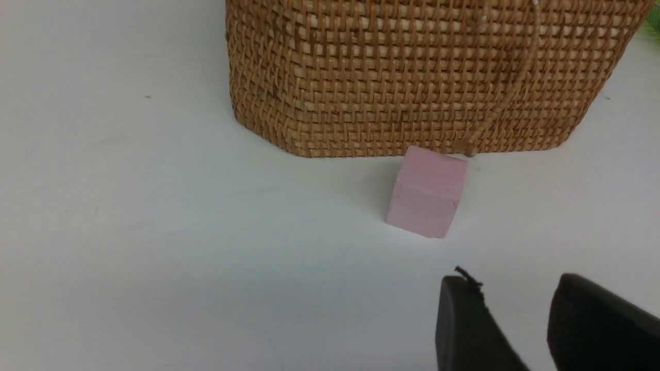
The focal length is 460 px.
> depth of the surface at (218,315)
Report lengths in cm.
The camera is 22.0cm from the surface at (218,315).
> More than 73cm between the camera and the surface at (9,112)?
no
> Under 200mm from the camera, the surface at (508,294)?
no
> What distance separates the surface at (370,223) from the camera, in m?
0.269m.
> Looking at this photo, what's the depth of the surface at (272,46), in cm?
Around 25.7cm.
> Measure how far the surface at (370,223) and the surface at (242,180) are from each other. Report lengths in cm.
Estimated: 8.3cm.
